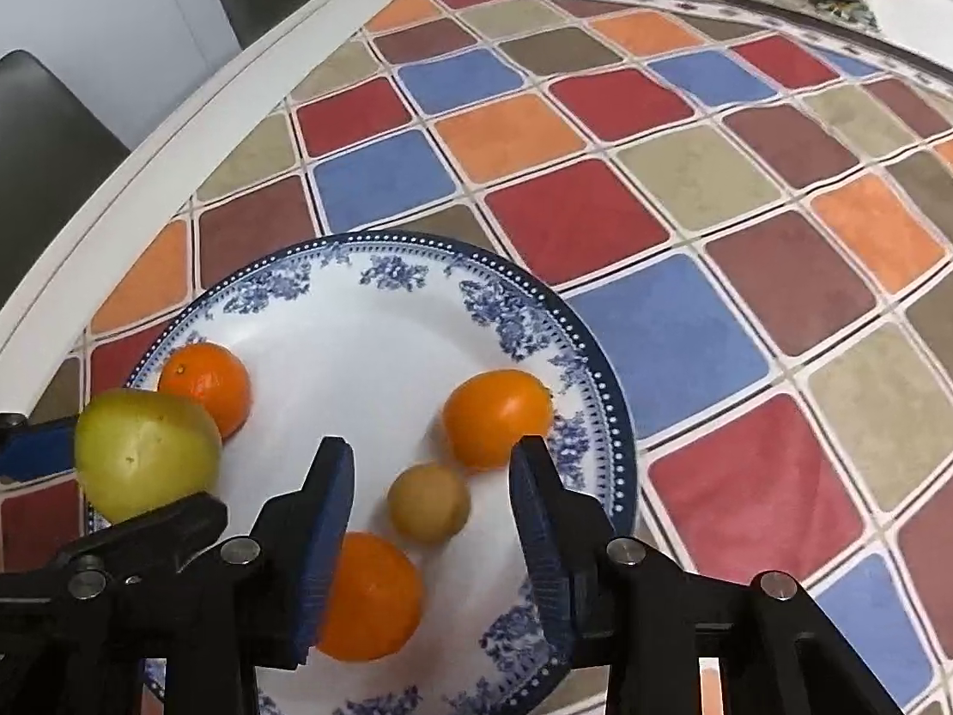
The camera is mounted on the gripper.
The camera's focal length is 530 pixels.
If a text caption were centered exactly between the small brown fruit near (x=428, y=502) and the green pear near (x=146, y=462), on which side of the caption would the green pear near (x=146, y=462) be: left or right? left
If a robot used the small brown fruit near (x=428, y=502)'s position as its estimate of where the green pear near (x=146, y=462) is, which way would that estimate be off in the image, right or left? right
